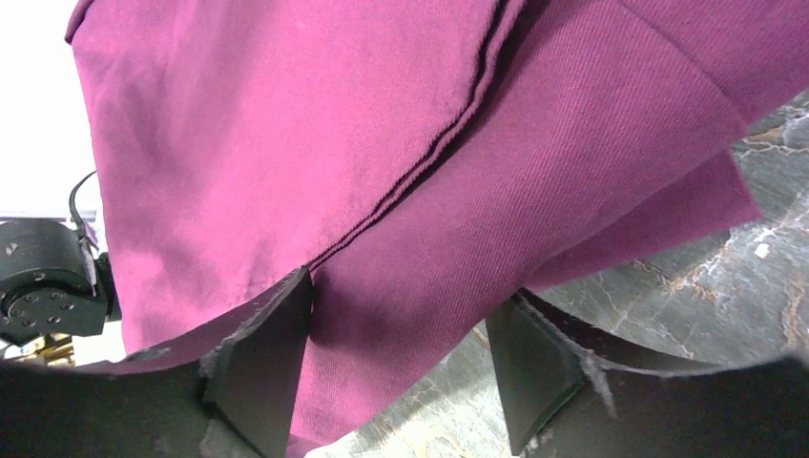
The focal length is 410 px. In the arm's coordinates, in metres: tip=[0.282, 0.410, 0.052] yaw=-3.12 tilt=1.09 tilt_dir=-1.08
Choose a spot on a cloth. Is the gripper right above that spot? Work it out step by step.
Cloth: at (286, 124)
Where the gripper would land: (398, 276)
Offset right in the picture ≈ -0.049 m
Offset up in the picture ≈ 0.062 m
Picture right, in the arm's axes = (cos(yaw), sin(yaw)) = (cos(-3.12), sin(-3.12)) = (-1.000, -0.022)
Picture up, in the arm's axes = (-sin(yaw), cos(yaw)) = (0.022, -1.000)
Move = offset right × picture right + offset up × picture up = -0.049 × (-1.000, -0.022) + 0.062 × (0.022, -1.000) = (0.050, -0.061) m
Goal = tip + move = (0.282, 0.410) + (0.050, -0.061) = (0.332, 0.349) m
Distance to move = √(0.050² + (-0.061)²) = 0.079 m
Lined up (within 0.02 m)? 0.079 ≥ 0.02, so no
